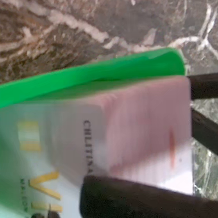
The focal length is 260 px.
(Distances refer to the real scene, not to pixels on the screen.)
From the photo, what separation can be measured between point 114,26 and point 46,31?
43 millimetres

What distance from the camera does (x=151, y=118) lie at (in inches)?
4.22

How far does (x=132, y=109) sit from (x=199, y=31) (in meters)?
0.13

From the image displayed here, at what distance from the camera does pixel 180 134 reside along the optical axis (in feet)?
0.40

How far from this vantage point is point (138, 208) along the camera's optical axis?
3.07 inches

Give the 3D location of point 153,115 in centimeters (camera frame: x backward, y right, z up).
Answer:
(-10.8, 1.6, -0.1)

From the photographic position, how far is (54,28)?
119mm

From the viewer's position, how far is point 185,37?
0.632 feet

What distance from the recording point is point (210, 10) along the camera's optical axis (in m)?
0.21

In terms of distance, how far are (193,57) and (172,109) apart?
0.329 ft

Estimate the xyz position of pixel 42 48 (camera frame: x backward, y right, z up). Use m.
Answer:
(-0.116, -0.031, 0.026)

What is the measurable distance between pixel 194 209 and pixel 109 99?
0.121 feet

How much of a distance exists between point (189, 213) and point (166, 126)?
0.05m

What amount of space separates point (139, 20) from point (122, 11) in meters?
0.01

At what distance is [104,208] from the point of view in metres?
0.09

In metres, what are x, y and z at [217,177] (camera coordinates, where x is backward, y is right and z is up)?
(-0.255, 0.084, -0.051)

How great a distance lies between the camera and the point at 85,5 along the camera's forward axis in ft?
0.42

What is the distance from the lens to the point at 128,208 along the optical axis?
3.14 inches
